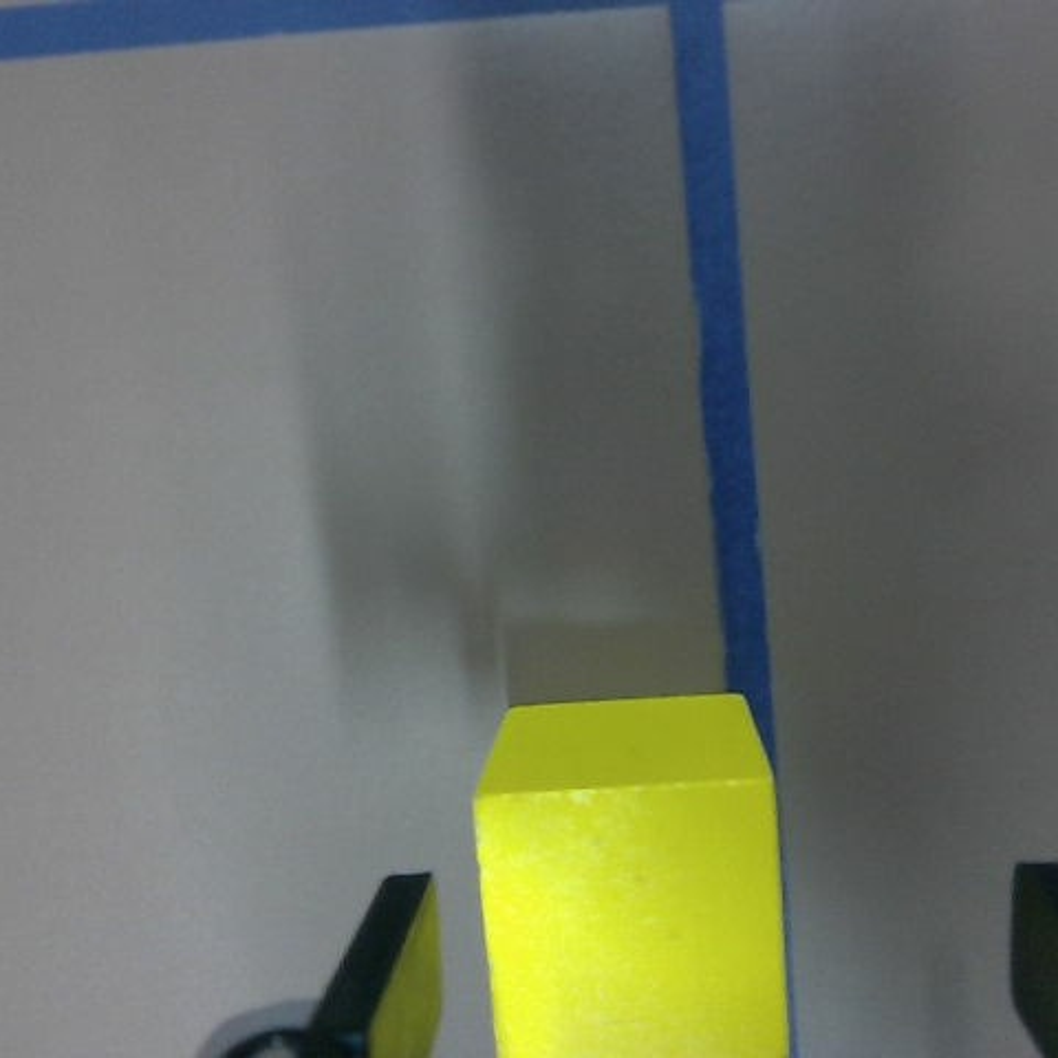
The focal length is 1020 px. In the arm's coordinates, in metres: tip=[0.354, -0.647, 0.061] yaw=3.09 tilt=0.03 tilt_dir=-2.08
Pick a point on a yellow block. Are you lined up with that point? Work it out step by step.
Yellow block: at (627, 814)
Where the gripper would land: (713, 863)
Offset right in the image ≈ -0.014 m
Offset up in the image ≈ 0.009 m
Image right, in the arm's axes = (cos(yaw), sin(yaw)) = (cos(3.09), sin(3.09)) = (-0.999, 0.052)
Image up, in the arm's axes = (-sin(yaw), cos(yaw)) = (-0.052, -0.999)
Move = offset right · image right + offset up · image up = -0.014 · (-0.999, 0.052) + 0.009 · (-0.052, -0.999) = (0.014, -0.010) m
New position = tip + move = (0.354, -0.647) + (0.014, -0.010) = (0.368, -0.657) m
Length of the move = √(0.014² + (-0.010)²) = 0.017 m
Lined up (within 0.02 m)? 0.017 < 0.02, so yes
